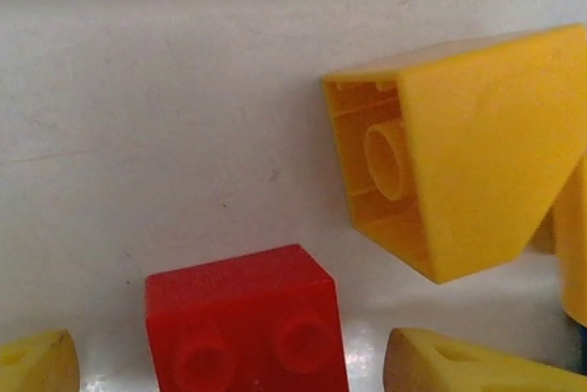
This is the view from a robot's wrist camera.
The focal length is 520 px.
Viewed upside down, would the small square red plastic brick near column 248, row 355 look lower in the photo than the sloped yellow plastic brick near column 471, row 146?
a: yes b: no
-> b
Which horizontal direction in the image must a gripper holding the sloped yellow plastic brick near column 471, row 146 go to deliver it to the small square red plastic brick near column 248, row 355, right or left?
a: right b: left
-> b
